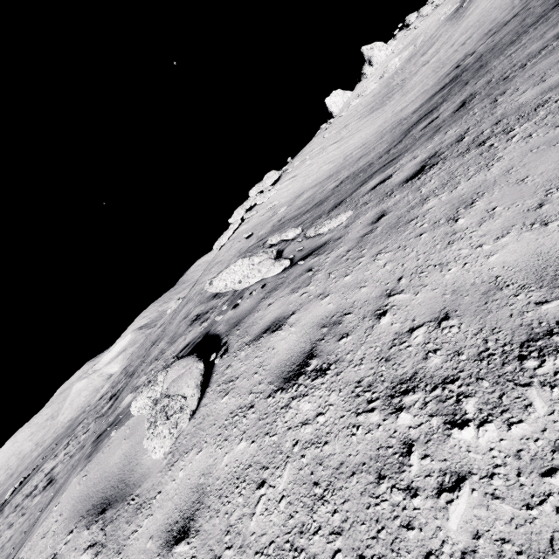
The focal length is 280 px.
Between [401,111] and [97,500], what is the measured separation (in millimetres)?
18684

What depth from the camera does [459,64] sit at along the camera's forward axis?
13312 millimetres

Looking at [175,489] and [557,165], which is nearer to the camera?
[175,489]

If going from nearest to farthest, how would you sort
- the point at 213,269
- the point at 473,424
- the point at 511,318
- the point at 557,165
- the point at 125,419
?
1. the point at 473,424
2. the point at 511,318
3. the point at 557,165
4. the point at 125,419
5. the point at 213,269

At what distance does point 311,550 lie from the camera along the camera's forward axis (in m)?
1.35

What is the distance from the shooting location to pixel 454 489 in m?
1.19

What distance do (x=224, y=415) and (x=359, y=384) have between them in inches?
55.3

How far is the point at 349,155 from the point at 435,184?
1283 centimetres

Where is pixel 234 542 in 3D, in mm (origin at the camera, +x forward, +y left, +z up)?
(1616, 260, -1523)

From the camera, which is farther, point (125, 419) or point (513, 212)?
point (125, 419)

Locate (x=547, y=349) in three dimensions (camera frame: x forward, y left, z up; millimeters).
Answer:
(1383, -1324, -348)

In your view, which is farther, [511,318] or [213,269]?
[213,269]

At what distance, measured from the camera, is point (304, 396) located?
2.18 meters

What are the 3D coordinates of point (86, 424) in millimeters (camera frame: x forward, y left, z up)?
(17359, 12016, -8978)

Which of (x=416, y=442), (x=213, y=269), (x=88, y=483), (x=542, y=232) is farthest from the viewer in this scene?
(x=213, y=269)

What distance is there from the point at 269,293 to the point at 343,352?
8.17 feet

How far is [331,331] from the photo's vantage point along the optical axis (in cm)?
263

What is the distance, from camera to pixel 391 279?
2.67 m

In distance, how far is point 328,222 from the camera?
17.9 ft

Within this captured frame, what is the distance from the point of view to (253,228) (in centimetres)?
1524

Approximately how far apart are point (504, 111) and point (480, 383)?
5.03 meters

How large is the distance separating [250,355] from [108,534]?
75.4 inches

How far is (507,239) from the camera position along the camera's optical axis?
213cm
